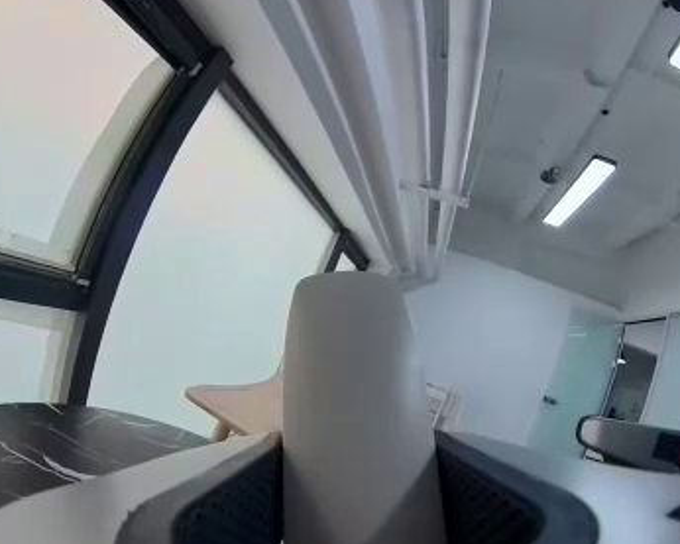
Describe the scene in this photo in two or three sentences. The camera looks up and across a bright indoor room with white walls, exposed ceiling pipes and large dark-framed windows. A pale, rounded upright part fills the lower middle, with dark gripper-like parts on either side. A chair and a dark tabletop are partly visible on the left, and a glass door stands on the right.
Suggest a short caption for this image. Gripper's view of a bright white room
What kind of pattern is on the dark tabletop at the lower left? White marble-like veins
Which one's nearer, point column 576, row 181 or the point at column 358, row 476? point at column 358, row 476
